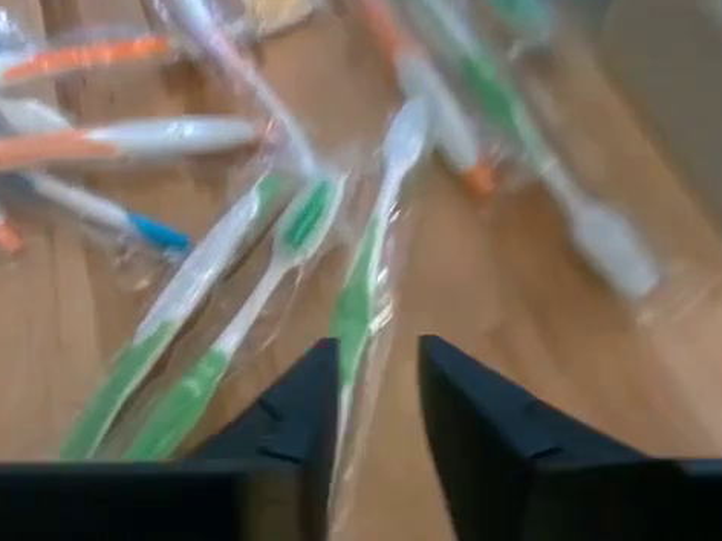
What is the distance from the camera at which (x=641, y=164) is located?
183 mm

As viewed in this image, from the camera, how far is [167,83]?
0.196 metres

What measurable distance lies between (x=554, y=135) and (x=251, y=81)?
0.372ft

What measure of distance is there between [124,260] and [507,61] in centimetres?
15.8

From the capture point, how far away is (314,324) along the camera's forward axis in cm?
15.7

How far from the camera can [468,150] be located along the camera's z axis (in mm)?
177

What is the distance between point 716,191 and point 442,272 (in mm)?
99

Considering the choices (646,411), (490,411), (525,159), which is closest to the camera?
(490,411)

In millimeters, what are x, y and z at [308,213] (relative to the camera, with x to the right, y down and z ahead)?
(-16, -17, 145)

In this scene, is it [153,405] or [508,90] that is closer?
[153,405]

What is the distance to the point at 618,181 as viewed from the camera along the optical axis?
0.590 feet

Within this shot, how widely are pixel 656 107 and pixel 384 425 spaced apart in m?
0.152

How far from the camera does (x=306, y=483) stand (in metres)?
0.060

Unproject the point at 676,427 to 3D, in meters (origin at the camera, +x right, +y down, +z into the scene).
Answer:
(0.090, 0.045, 0.146)

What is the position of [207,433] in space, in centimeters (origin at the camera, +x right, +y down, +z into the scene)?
(-4.5, 4.8, 14.3)

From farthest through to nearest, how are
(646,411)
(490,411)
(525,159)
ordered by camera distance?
1. (525,159)
2. (646,411)
3. (490,411)

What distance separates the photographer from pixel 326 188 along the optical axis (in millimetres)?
151

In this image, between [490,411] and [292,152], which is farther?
[292,152]

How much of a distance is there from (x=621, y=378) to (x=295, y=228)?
0.350 feet

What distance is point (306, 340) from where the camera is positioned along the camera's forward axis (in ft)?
0.507

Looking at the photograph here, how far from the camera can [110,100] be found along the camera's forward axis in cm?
19.3

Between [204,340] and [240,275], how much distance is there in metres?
0.021

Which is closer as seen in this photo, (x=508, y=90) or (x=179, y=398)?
(x=179, y=398)
